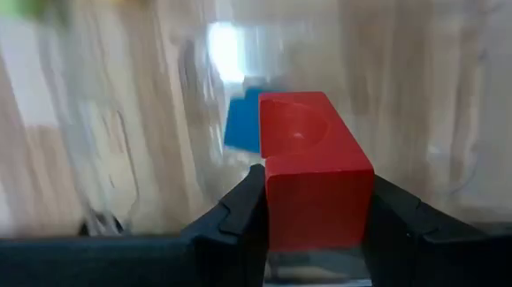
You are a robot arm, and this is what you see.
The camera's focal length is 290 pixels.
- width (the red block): 29 millimetres
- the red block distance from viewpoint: 77 millimetres
